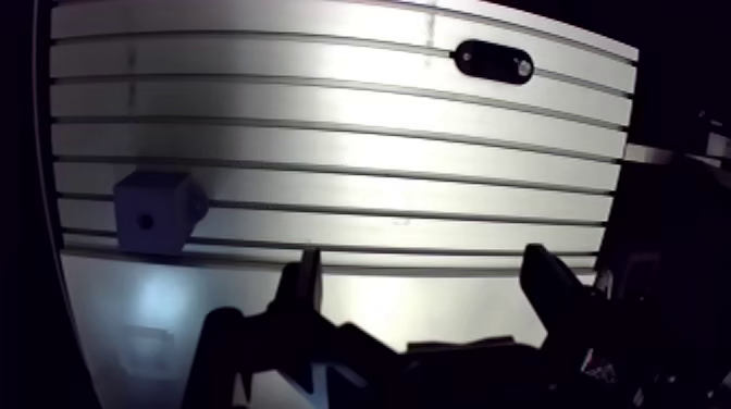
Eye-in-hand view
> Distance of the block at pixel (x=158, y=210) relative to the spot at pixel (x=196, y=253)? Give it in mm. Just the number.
112
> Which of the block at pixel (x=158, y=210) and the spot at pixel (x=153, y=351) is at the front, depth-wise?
block at pixel (x=158, y=210)
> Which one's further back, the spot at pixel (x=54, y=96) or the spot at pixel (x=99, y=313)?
spot at pixel (x=99, y=313)
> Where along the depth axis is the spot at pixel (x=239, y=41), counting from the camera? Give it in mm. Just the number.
427
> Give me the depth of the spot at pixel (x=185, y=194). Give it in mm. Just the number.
441
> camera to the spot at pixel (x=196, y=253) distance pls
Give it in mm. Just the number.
507
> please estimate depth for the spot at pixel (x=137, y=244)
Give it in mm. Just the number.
418
